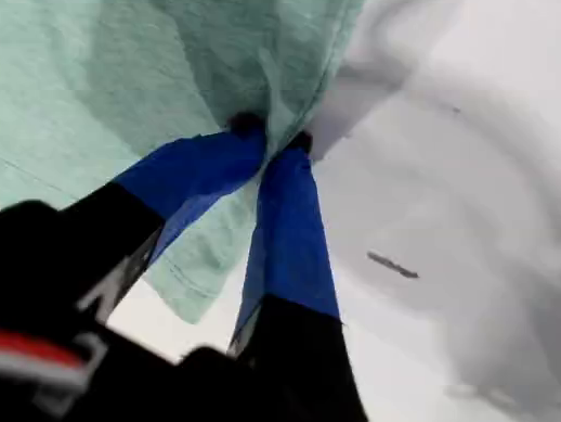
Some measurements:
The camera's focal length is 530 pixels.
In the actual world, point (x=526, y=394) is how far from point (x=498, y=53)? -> 12.8 centimeters
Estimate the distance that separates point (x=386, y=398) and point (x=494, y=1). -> 16.3 centimeters
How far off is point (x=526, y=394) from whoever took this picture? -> 19.1 centimeters
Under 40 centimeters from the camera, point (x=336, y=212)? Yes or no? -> yes
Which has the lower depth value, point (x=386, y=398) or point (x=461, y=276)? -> point (x=461, y=276)
